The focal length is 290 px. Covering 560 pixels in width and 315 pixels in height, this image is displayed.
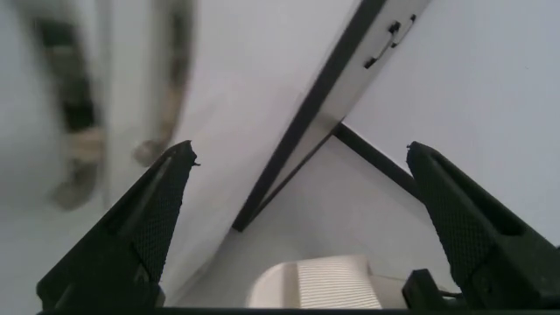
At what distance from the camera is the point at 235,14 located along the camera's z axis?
0.197 meters

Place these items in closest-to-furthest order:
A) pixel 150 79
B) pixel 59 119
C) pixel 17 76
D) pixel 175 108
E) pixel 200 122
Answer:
pixel 17 76, pixel 59 119, pixel 150 79, pixel 175 108, pixel 200 122

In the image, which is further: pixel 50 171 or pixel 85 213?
pixel 85 213

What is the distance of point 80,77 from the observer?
117 millimetres

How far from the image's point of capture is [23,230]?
0.123 m

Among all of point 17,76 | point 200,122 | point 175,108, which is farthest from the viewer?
point 200,122

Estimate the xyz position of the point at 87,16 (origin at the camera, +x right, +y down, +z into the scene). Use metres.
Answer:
(-0.073, -0.056, 0.108)

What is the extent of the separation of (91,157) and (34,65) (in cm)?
5.2

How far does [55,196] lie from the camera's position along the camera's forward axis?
13.1 cm

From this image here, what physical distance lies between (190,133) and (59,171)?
0.336 feet

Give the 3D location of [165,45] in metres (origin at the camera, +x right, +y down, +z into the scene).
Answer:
(-0.061, -0.063, 0.153)

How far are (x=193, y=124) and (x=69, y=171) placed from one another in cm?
10.1

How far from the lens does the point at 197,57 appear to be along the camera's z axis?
0.183 m

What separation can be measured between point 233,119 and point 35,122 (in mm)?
189

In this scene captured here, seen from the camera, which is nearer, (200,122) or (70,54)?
(70,54)

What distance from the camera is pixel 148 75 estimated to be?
15.1 centimetres

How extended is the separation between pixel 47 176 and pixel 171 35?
9.1 centimetres

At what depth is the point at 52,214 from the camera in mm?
134

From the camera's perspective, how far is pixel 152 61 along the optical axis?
15.0 centimetres

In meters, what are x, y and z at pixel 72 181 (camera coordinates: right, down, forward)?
(-0.099, 0.009, 0.136)

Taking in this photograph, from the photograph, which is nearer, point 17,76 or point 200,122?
point 17,76

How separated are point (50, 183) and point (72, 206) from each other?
22 mm

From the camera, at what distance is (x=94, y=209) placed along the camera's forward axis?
160 mm
